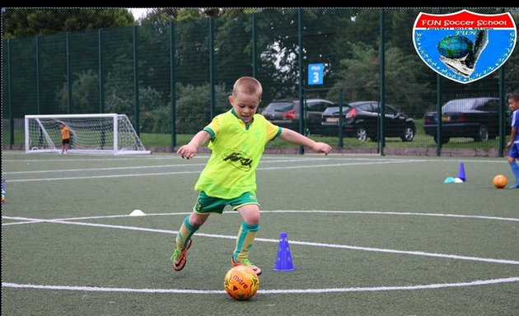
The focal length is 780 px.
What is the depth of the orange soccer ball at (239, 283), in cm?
533.6
